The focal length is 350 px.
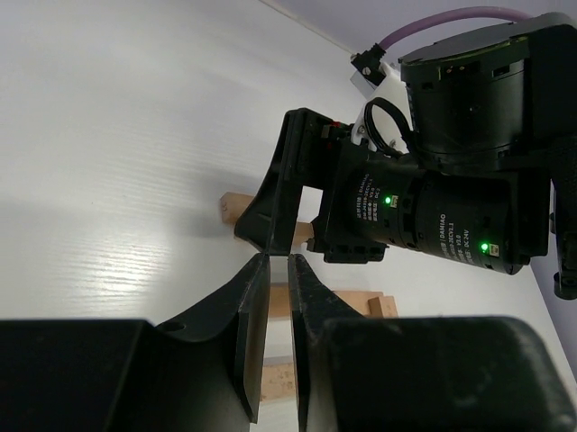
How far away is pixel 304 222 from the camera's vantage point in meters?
0.36

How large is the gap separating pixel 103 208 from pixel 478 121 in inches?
9.73

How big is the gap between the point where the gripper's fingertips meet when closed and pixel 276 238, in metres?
0.09

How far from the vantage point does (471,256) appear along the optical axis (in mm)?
181

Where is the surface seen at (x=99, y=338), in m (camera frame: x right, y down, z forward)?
(-0.018, 0.011, 0.032)

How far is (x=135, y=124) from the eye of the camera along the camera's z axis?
0.991 feet

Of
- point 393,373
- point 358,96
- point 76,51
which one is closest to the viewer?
point 393,373

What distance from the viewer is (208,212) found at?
0.31 meters

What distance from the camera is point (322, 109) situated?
0.48 m

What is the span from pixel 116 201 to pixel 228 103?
0.17 meters

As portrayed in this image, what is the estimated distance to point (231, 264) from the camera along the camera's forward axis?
1.004ft

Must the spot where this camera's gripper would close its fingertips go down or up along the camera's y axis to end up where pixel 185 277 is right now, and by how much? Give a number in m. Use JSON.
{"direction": "down", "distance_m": 0.028}

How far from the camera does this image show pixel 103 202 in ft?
0.86

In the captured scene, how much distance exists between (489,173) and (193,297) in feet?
0.71

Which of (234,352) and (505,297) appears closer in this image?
(234,352)

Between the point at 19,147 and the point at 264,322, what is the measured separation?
22.8 cm

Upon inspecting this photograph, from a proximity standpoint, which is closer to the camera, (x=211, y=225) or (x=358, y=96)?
(x=211, y=225)

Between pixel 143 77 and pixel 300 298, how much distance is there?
0.31 metres

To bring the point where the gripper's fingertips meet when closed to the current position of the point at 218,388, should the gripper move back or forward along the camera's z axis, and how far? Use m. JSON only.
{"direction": "back", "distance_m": 0.092}

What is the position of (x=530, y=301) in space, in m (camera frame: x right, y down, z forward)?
(0.446, 0.151, 0.650)

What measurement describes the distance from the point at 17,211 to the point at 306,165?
0.624 feet

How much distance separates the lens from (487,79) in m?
0.14

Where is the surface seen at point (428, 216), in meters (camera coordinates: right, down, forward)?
(0.075, -0.003, 0.192)

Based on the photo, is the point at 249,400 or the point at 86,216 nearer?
the point at 249,400

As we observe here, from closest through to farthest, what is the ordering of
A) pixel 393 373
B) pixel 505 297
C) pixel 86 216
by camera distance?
1. pixel 393 373
2. pixel 86 216
3. pixel 505 297

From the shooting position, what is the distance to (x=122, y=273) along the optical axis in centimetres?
25.0

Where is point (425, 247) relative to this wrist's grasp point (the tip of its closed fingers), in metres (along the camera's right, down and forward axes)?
(0.082, -0.001, 0.051)
